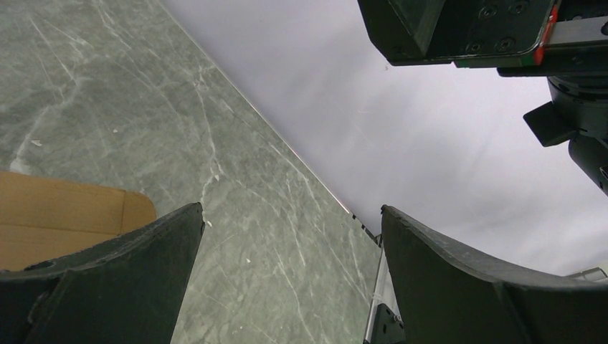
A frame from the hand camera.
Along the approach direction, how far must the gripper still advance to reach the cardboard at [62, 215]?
It's 6.2 cm.
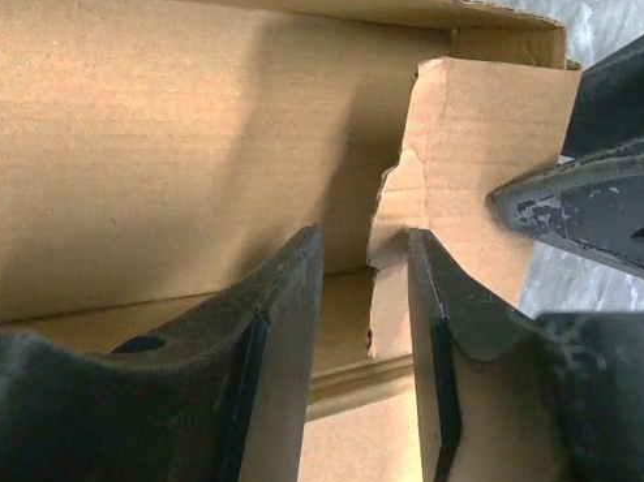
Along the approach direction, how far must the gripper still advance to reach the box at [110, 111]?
It's 2.2 cm.
